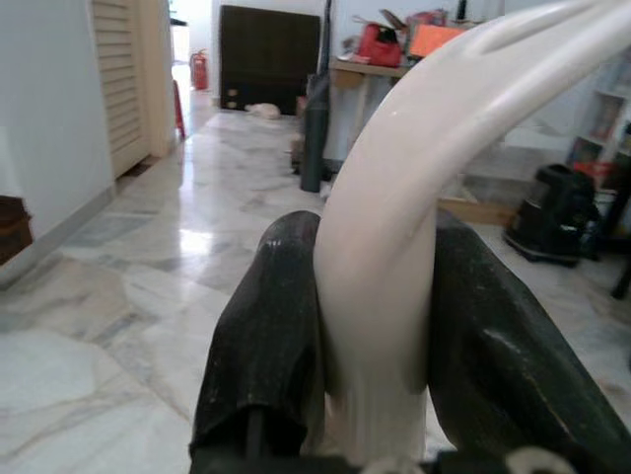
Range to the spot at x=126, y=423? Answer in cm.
90.5 centimetres

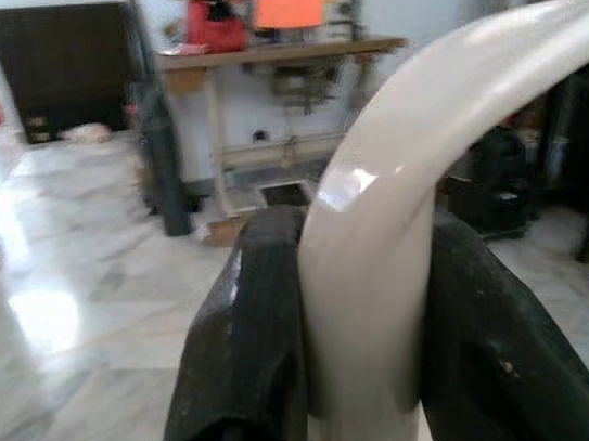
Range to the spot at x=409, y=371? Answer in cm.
6.8 centimetres

